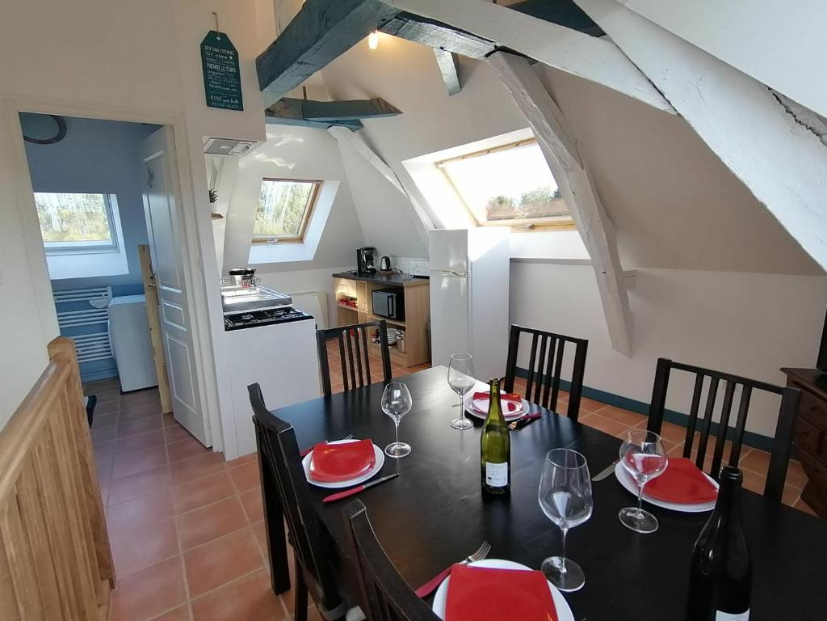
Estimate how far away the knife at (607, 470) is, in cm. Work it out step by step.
Edge pixels: (592, 481), (619, 460)
Physical size across the line of sight ≈ 9.6 cm
Size in the image = √((619 − 592)² + (481 − 460)²) = 34 px
Focal length ≈ 420 px
Depth = focal length × physical size / size in the image = 420 × 9.6 / 34 = 118.6 cm
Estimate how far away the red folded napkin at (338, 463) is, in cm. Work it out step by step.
Edge pixels: (310, 464), (375, 457)
Physical size across the line of sight ≈ 19.5 cm
Size in the image = √((375 − 310)² + (464 − 457)²) = 65 px
Depth = focal length × physical size / size in the image = 420 × 19.5 / 65 = 126.0 cm
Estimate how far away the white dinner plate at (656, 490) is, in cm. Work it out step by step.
Edge pixels: (613, 470), (717, 493)
Physical size across the line of sight ≈ 26.6 cm
Size in the image = √((717 − 613)² + (493 − 470)²) = 107 px
Depth = focal length × physical size / size in the image = 420 × 26.6 / 107 = 104.4 cm
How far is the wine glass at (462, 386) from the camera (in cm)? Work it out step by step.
Edge pixels: (459, 353), (465, 429)
Physical size across the line of sight ≈ 27.8 cm
Size in the image = √((465 − 459)² + (429 − 353)²) = 76 px
Depth = focal length × physical size / size in the image = 420 × 27.8 / 76 = 153.6 cm
